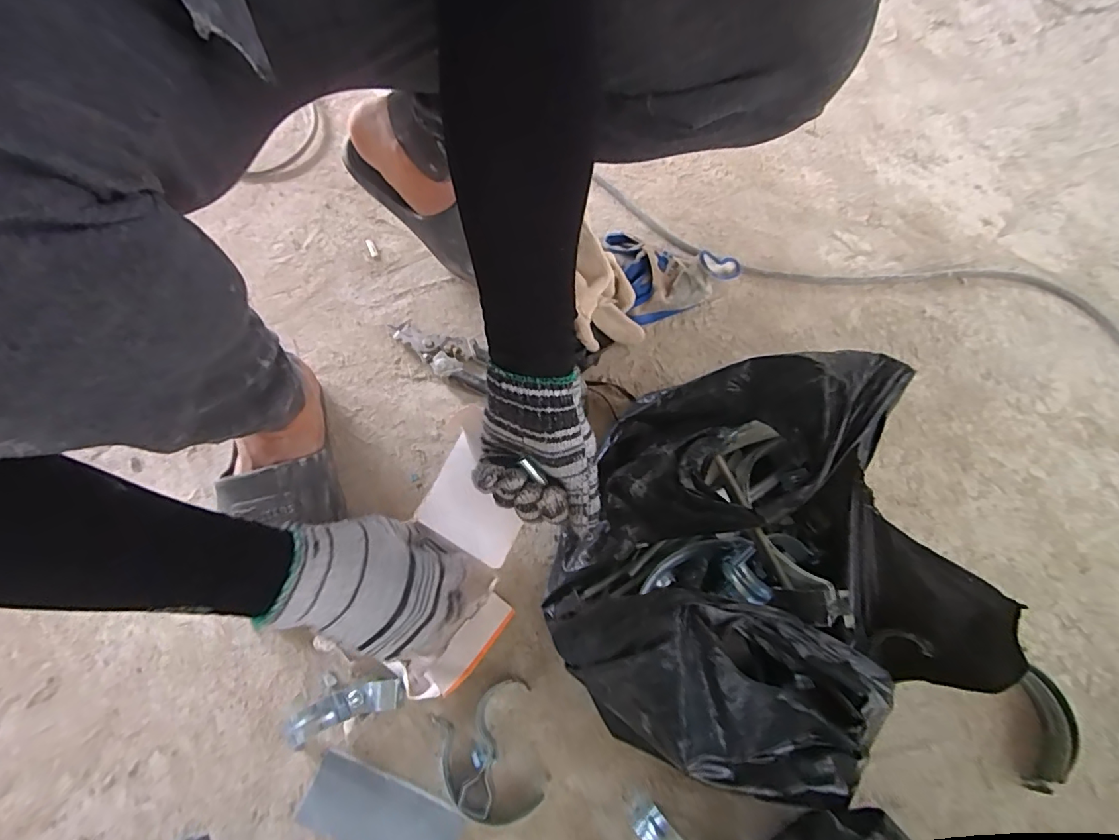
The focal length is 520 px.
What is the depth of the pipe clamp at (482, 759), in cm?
44.2
